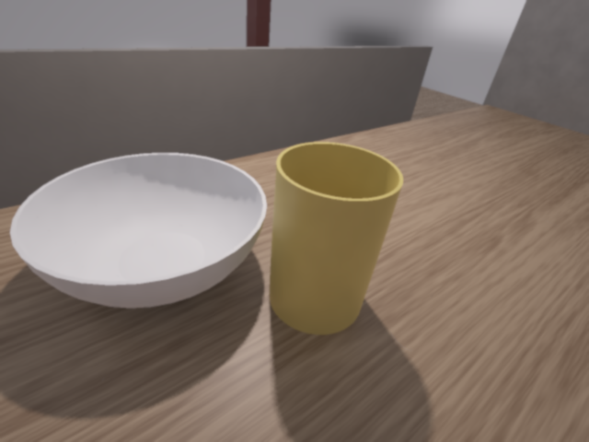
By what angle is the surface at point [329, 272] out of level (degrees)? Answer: about 89 deg
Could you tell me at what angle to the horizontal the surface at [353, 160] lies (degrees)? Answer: about 90 deg
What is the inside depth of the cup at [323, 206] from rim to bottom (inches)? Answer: about 5 in
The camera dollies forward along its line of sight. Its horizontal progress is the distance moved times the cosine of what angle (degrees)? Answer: about 35 deg
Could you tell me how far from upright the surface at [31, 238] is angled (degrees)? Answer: about 20 deg
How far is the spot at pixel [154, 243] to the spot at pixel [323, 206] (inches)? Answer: about 8 in
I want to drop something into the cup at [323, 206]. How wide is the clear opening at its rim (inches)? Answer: about 3 in
